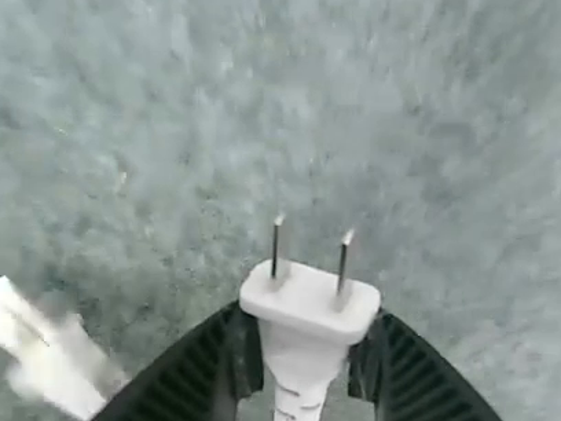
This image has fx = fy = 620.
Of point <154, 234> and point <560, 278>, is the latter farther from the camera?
Yep.

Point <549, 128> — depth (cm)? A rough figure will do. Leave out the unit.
19

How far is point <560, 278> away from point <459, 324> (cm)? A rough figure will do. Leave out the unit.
4

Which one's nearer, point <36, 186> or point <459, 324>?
point <36, 186>

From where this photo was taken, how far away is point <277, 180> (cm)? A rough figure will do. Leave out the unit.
17

